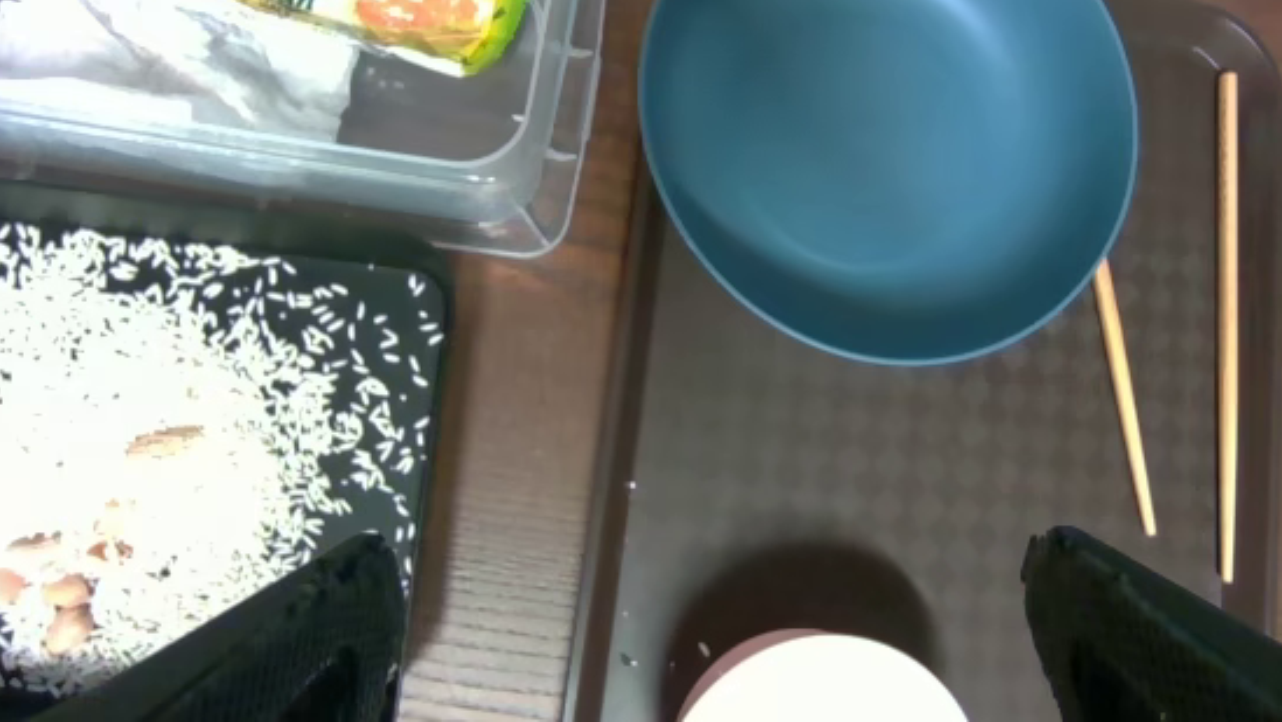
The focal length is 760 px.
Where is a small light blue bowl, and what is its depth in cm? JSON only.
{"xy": [893, 113], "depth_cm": 34.1}
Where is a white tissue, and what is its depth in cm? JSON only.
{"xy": [113, 45], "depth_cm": 26.9}
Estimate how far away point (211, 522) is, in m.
0.28
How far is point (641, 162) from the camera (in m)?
0.32
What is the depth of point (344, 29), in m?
0.29
